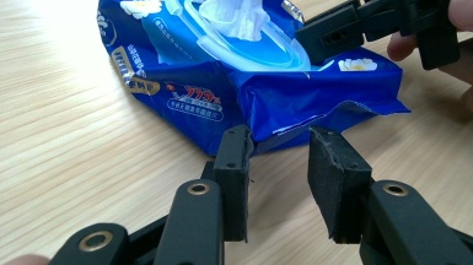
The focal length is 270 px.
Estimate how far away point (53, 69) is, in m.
0.169
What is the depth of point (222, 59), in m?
0.118
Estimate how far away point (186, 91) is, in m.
0.128
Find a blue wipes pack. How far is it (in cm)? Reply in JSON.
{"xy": [207, 53], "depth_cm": 12.1}
